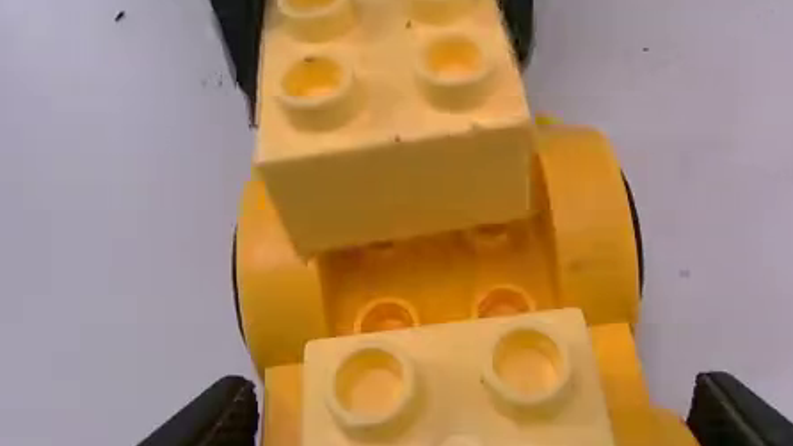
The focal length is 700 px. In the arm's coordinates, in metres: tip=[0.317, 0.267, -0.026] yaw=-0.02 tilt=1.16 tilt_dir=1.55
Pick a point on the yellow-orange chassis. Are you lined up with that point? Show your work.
Yellow-orange chassis: at (443, 302)
Going straight down, the gripper lands at: (485, 416)
Error right in the picture ≈ -0.006 m
Error up in the picture ≈ 0.014 m
Picture right, in the arm's axes = (cos(yaw), sin(yaw)) = (cos(-0.02), sin(-0.02)) = (1.000, -0.020)
Picture up, in the arm's axes = (-sin(yaw), cos(yaw)) = (0.020, 1.000)
Move = error right × picture right + error up × picture up = -0.006 × (1.000, -0.020) + 0.014 × (0.020, 1.000) = (-0.006, 0.014) m
Target = tip + move = (0.317, 0.267) + (-0.006, 0.014) = (0.311, 0.281) m
Distance to move = √((-0.006)² + 0.014²) = 0.015 m
Lined up (within 0.02 m)? 0.015 < 0.02, so yes
